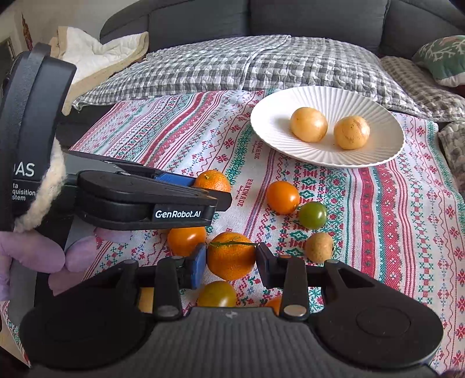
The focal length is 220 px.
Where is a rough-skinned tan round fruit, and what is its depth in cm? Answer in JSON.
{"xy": [309, 124], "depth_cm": 24.4}
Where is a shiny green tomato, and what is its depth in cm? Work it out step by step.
Pixel: (314, 213)
Opposite edges: (312, 201), (312, 229)
Size in the image = 229 - 201 = 28 px
Physical size ≈ 2.5 cm
Distance from the camera = focal length * physical size / size in the image = 220 * 2.5 / 28 = 19.6 cm
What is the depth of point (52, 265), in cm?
9.2
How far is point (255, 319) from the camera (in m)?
0.054
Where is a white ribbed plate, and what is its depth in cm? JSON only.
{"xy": [270, 116], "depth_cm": 28.7}
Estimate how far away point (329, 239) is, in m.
0.160
